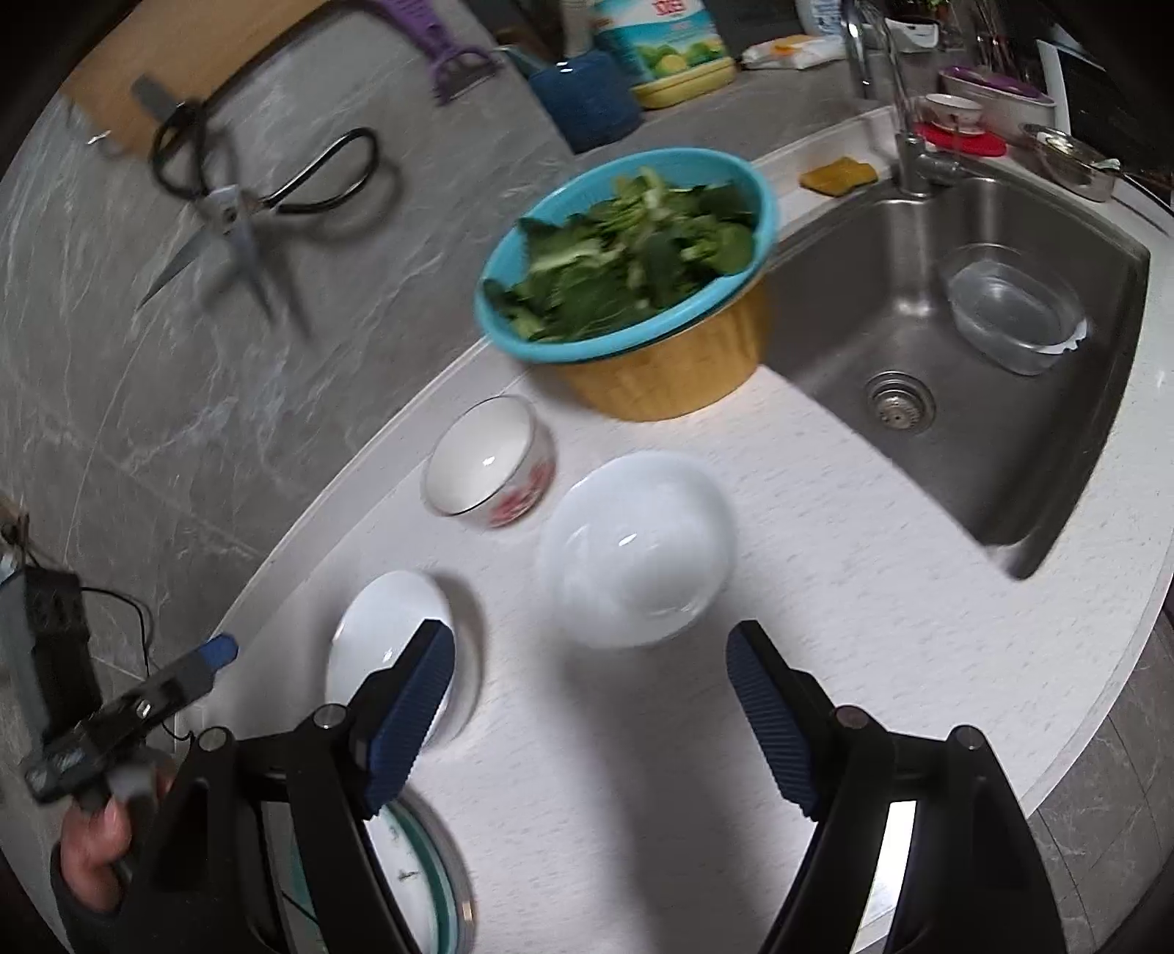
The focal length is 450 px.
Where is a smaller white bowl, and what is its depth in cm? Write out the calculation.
Location: (638, 550)
Opposite edges: (540, 586), (732, 516)
Size in the image = √((732 − 540)² + (586 − 516)²) = 204 px
Physical size ≈ 14.6 cm
Depth = focal length × physical size ÷ size in the image = 450 × 14.6 ÷ 204 = 32.2 cm
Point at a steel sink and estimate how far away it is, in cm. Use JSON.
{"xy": [954, 352], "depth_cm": 48.9}
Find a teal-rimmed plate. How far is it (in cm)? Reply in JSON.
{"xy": [418, 873], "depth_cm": 23.4}
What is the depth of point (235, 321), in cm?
32.3
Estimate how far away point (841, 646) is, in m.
0.23
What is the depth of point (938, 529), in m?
0.23
